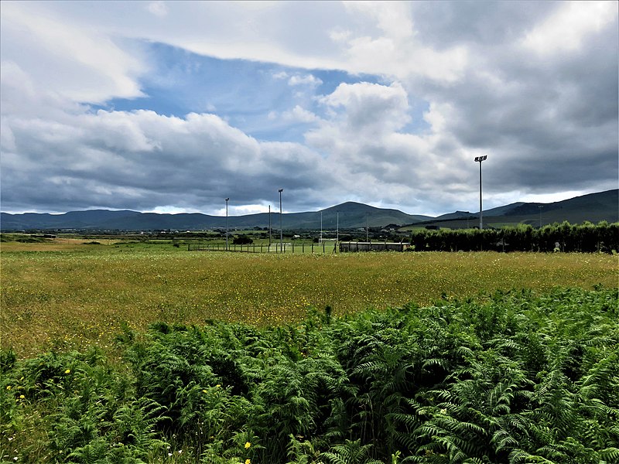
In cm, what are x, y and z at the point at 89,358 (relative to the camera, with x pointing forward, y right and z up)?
(700, -419, -241)

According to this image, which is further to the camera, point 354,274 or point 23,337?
point 354,274

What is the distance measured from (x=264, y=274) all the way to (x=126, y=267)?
40.4ft

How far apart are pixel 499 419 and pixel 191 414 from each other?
12.2 ft

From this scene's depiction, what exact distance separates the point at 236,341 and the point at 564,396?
4837 millimetres

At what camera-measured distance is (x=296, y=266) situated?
28.7 metres

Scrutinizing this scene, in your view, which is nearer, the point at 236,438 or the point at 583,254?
the point at 236,438

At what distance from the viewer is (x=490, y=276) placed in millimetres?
21203

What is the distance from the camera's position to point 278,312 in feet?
40.9

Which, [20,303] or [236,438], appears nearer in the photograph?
[236,438]

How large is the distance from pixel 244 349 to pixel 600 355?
529 cm

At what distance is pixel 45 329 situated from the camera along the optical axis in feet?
34.7

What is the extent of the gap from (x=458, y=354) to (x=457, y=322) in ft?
4.14

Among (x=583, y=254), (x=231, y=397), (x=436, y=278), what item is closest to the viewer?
(x=231, y=397)

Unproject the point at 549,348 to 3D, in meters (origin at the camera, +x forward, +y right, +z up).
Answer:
(5.11, 3.34, -1.62)

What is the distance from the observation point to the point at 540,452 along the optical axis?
139 inches

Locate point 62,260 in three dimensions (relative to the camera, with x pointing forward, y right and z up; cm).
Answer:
(3803, -2558, -292)

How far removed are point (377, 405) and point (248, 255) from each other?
1819 inches

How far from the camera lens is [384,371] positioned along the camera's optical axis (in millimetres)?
4938

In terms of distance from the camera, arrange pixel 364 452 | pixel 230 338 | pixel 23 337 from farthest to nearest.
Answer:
pixel 23 337 > pixel 230 338 > pixel 364 452

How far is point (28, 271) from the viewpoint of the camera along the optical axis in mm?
25844

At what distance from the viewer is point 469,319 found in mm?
6688

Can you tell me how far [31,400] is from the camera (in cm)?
602
